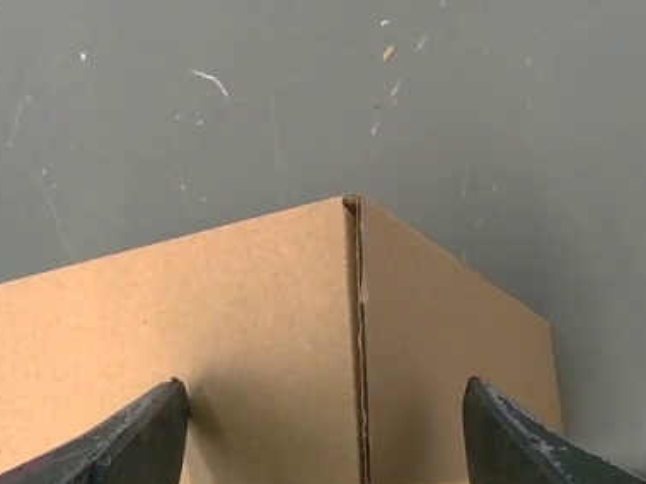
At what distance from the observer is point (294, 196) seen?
0.373m

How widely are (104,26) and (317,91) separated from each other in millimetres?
210

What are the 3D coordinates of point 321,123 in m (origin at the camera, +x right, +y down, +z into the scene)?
(-0.001, -0.065, 0.377)

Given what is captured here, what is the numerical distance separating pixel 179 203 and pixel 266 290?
28.8 cm

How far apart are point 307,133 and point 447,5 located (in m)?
0.099

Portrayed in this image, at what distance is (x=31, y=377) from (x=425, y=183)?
214 mm

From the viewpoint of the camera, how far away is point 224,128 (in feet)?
1.364

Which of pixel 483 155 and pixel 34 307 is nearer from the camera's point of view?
pixel 34 307

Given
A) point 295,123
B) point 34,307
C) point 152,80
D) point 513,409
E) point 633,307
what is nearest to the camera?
point 513,409

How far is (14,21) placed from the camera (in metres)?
0.573

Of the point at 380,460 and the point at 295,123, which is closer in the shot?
the point at 380,460

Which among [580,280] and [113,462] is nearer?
[113,462]

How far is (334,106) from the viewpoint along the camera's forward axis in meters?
0.375

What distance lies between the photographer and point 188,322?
15.1 cm

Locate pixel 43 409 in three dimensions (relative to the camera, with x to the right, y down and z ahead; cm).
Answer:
(-7.2, 4.3, 17.0)

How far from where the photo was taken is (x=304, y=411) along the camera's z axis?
0.131 m

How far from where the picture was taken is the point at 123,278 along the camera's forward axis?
0.165 m

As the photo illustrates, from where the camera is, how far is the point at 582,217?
289 mm

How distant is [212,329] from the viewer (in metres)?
0.147

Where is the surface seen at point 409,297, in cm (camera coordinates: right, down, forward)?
(2.0, 1.3, 15.5)

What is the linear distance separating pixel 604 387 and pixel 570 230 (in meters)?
0.069

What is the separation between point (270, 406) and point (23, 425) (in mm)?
79

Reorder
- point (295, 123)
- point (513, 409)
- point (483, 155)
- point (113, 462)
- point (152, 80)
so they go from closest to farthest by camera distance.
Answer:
1. point (113, 462)
2. point (513, 409)
3. point (483, 155)
4. point (295, 123)
5. point (152, 80)
